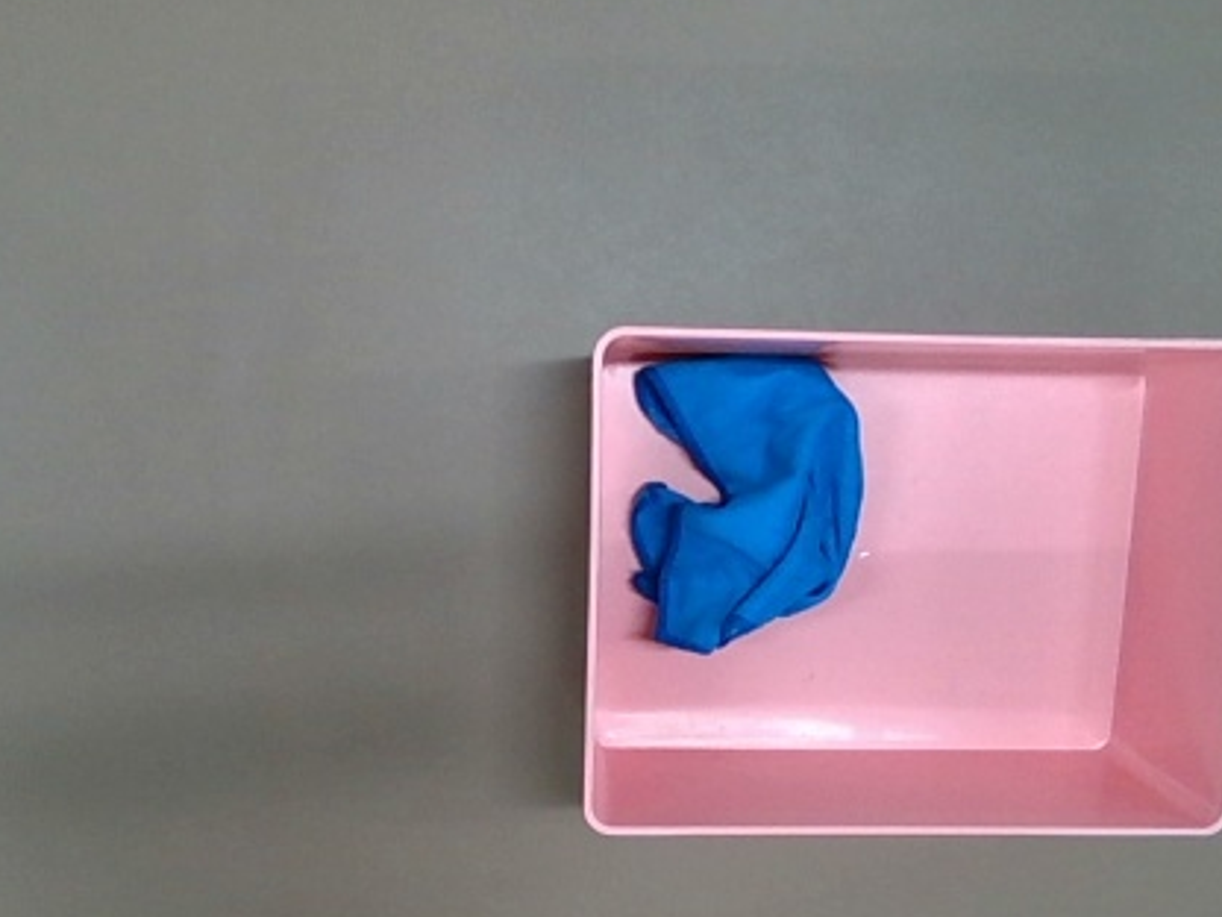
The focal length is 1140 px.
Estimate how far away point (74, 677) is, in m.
0.638
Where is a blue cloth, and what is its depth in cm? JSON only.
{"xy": [735, 562], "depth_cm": 58.6}
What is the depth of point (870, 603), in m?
0.638
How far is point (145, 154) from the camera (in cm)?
59.0
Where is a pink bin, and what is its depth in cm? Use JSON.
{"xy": [1023, 665], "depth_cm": 64.5}
